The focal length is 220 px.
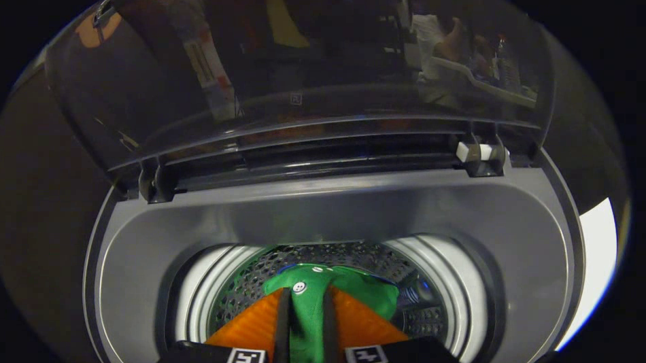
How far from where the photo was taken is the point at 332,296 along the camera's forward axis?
0.370 ft

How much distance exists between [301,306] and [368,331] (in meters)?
0.047

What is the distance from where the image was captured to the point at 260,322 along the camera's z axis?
85 mm

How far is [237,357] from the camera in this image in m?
0.047

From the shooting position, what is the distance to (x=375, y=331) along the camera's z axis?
75 millimetres

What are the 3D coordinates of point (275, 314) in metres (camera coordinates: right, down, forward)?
(-0.024, 0.080, 0.095)

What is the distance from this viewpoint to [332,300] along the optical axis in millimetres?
108

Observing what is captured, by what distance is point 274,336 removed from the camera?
0.073 meters

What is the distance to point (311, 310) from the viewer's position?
10.4 centimetres

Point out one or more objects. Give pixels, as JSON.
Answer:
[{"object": "top-loading washing machine", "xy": [339, 209]}, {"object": "green garment", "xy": [309, 338]}, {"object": "dark see-through lid", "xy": [299, 66]}, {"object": "perforated metal drum", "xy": [333, 256]}]

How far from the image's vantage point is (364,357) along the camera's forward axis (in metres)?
0.050

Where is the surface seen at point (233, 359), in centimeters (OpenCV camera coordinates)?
(-2.8, 6.6, 4.5)
